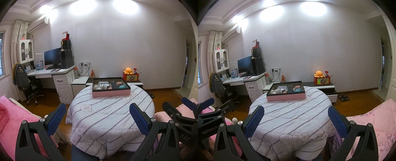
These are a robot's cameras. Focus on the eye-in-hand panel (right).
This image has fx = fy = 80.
Comparing the point at column 324, row 62 with the point at column 284, row 142, the nearer to the camera is the point at column 284, row 142.
The range from the camera to the point at column 252, row 86 is 129.6 centimeters.
Of the pair the point at column 309, row 33 and the point at column 322, row 119, the one farther out is the point at column 309, row 33.
In camera coordinates, the point at column 312, row 100 has a depth of 49.7 centimeters.
Measured from the camera, the point at column 263, row 104 is 48.8 centimeters away.
